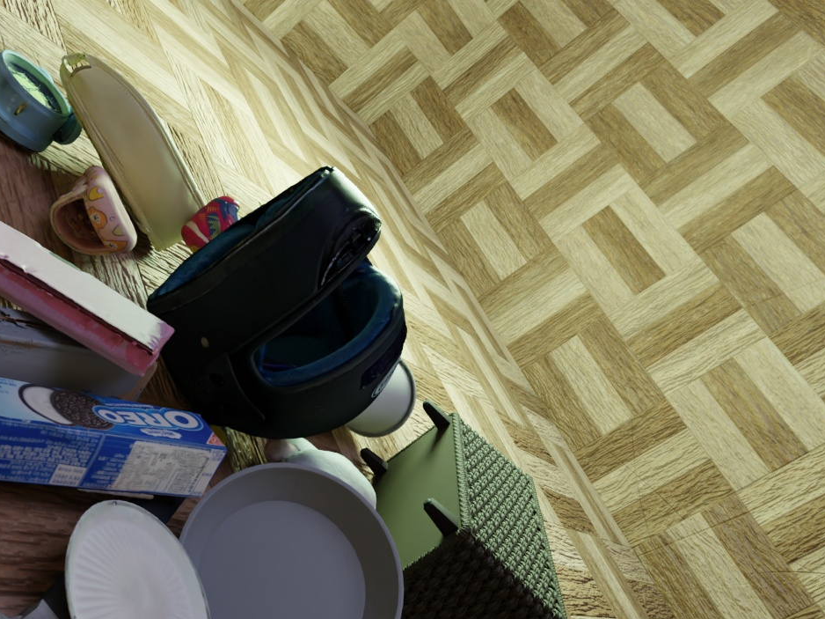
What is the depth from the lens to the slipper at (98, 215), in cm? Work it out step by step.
Opposite edges: (87, 168), (128, 252)
Actual span parallel to the image plane ≈ 10.2 cm
Span in the image = √((128 − 87)² + (252 − 168)²) = 93 px
Focal length ≈ 810 px
Distance from the camera = focal length × actual span ÷ span in the image = 810 × 10.2 ÷ 93 = 88.8 cm
